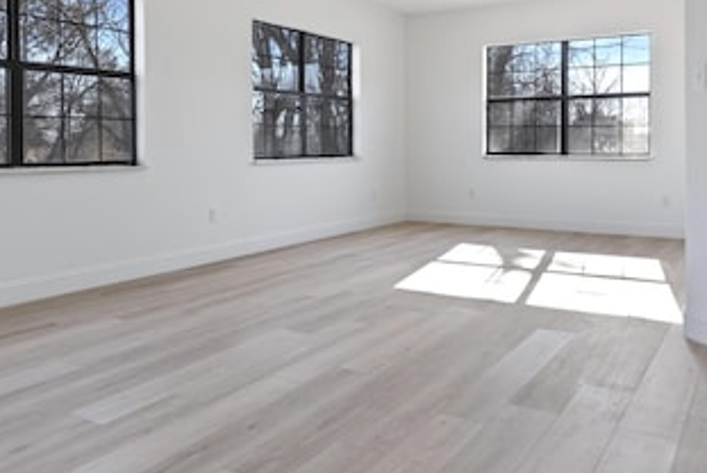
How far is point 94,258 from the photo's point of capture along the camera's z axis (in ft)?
15.0

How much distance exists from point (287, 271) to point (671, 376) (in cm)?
295

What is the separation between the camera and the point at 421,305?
4.04 metres

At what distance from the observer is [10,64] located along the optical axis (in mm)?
4018

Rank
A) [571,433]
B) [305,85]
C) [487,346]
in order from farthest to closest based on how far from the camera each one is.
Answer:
[305,85]
[487,346]
[571,433]

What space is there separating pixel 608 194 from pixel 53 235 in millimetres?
5554

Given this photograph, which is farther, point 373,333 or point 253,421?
point 373,333

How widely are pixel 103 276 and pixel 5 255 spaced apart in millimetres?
710

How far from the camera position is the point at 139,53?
4.74 metres

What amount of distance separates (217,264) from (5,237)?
1.73 m

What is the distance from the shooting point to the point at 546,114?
7.39 m

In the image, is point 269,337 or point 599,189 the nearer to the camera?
point 269,337

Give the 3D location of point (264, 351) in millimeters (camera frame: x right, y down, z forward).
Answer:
(-423, 533, 3183)

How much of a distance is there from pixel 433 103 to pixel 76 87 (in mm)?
4717

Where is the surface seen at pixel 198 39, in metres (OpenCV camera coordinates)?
(-1.28, -1.64, 5.18)

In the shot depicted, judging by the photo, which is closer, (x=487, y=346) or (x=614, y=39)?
(x=487, y=346)

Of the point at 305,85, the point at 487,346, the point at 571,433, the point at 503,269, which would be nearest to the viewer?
the point at 571,433

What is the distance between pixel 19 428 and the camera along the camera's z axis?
2366 millimetres

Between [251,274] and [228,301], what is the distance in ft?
2.83

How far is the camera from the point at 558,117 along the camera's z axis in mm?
7324

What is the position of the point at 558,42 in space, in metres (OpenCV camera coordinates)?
(2.34, -2.23, 7.13)

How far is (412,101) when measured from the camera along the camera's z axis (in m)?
8.19

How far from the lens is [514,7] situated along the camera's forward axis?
7284 mm
